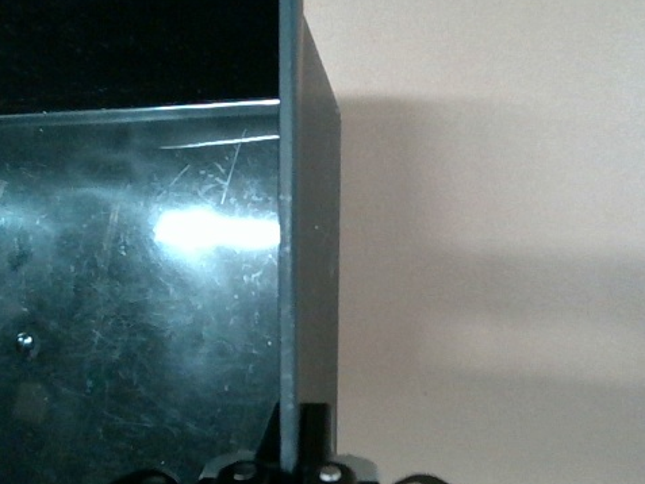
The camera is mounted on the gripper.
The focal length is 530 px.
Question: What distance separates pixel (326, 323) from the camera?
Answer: 17.4 centimetres

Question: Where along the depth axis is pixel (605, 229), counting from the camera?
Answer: 23.7 centimetres

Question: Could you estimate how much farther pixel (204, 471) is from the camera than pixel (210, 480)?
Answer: 11.0 centimetres

